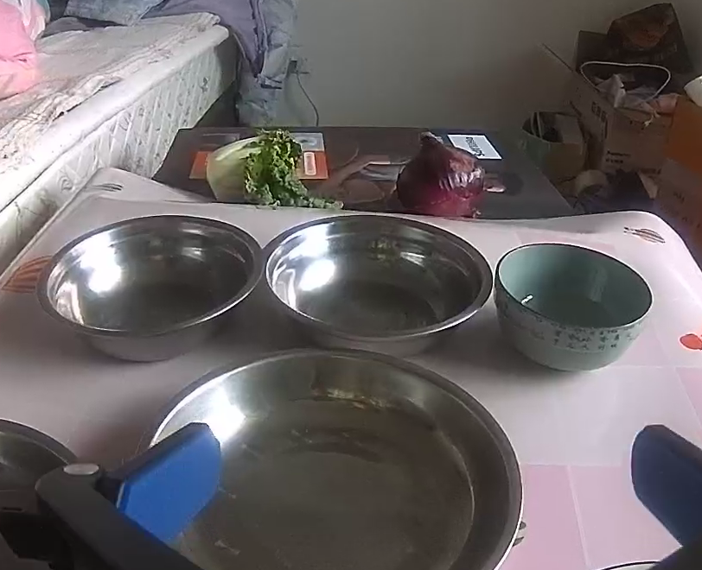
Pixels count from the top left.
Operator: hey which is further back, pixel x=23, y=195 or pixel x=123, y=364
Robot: pixel x=23, y=195
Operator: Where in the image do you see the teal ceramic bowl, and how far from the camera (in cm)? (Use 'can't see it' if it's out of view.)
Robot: x=575, y=292, 47.3 centimetres
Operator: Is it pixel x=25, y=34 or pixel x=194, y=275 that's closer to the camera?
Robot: pixel x=194, y=275
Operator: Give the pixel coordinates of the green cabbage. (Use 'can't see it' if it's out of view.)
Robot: x=264, y=167
